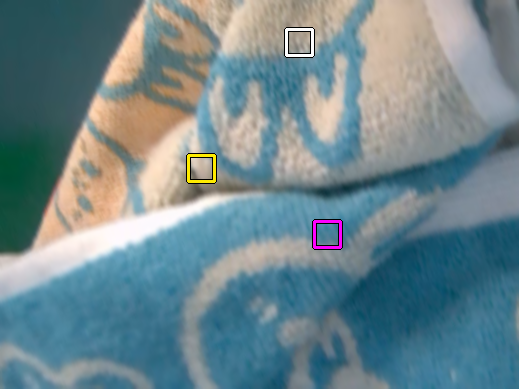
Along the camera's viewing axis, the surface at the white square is 94 mm out.
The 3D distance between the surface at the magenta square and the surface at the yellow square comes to 33 mm.
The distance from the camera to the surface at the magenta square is 91 mm.
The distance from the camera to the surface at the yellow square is 107 mm.
